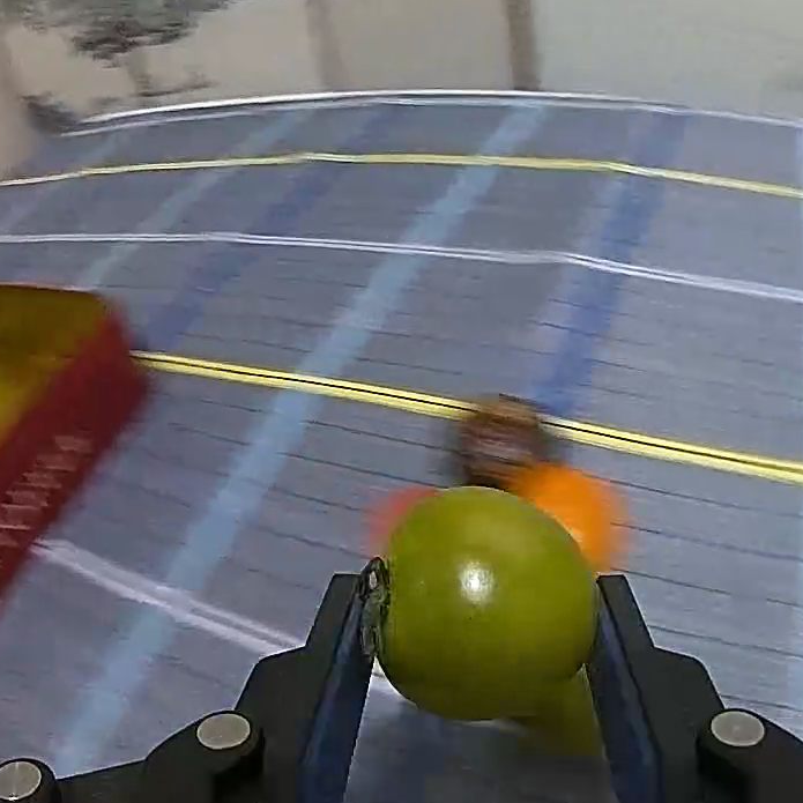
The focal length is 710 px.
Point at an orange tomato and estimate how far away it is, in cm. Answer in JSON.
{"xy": [580, 502], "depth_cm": 19.7}
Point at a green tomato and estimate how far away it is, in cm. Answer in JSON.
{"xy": [490, 616], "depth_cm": 9.8}
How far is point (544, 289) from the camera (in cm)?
32.2
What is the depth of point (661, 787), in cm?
6.9
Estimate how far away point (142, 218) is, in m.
0.451
